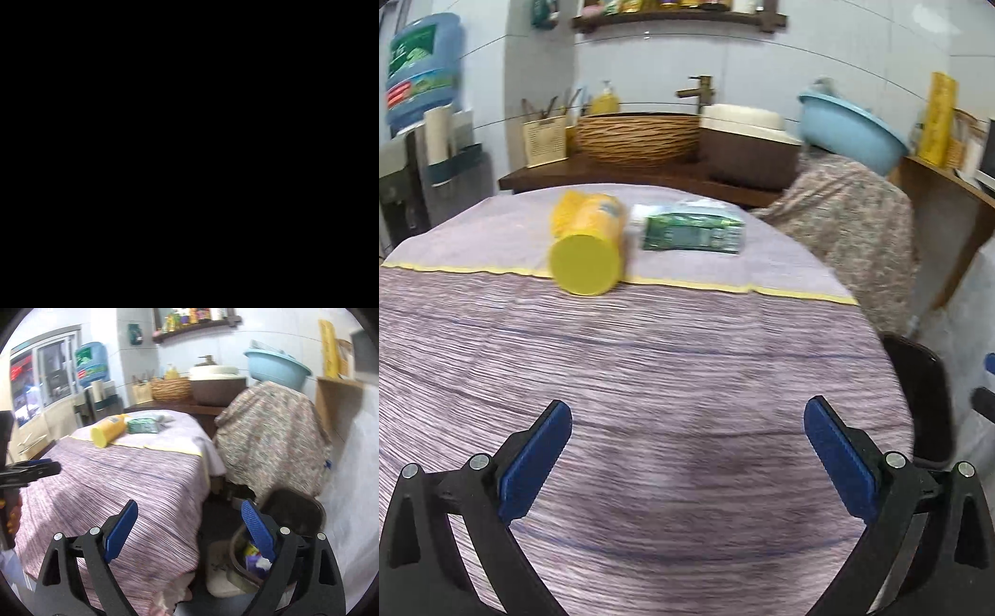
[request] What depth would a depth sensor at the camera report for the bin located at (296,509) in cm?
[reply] About 36.3 centimeters.
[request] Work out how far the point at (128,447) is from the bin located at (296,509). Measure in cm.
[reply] Close to 54.8 centimeters.
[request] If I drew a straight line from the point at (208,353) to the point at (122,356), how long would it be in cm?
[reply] The distance is about 65.9 centimeters.
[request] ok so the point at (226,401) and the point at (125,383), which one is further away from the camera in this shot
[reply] the point at (125,383)
